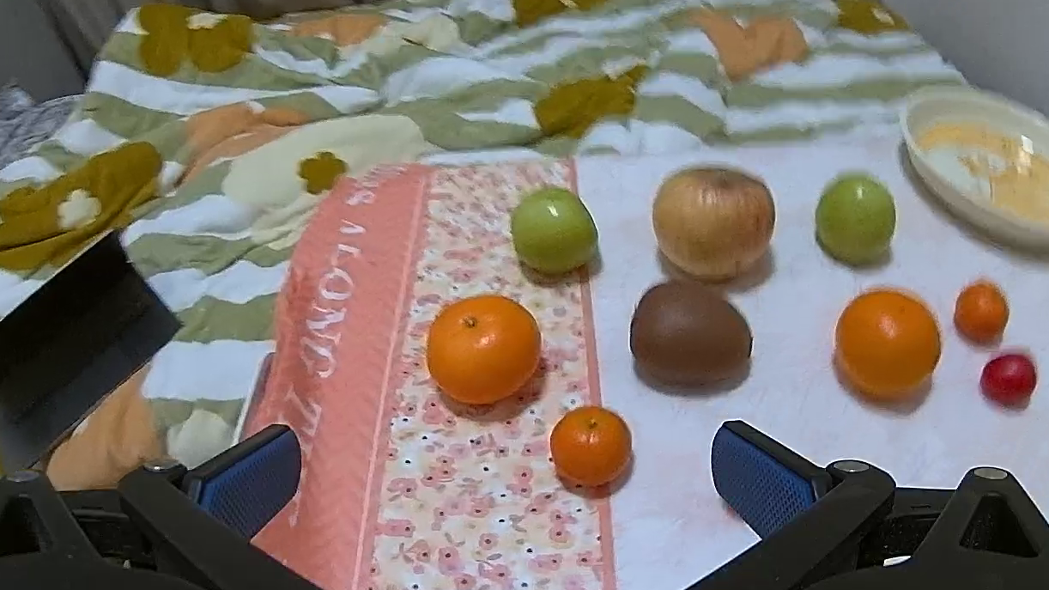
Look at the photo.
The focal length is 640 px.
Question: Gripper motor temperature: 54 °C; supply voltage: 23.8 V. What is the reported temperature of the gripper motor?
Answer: The reported gripper motor temperature is 54 °C.

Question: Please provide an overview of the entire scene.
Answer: Several orange, green, brown and red fruit-like objects are spread over a white cloth with a pink and floral border. Behind them lies a patterned blanket with green and white stripes, and a pale dish sits at the right edge. Two dark gripper jaws with blue pads extend into the lower part of the view.

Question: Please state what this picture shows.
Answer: The picture shows an assortment of round fruit-like objects laid out on a cloth in front of a two-jawed gripper.

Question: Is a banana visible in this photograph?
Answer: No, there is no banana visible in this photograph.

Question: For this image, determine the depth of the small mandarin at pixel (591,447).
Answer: 27.6cm

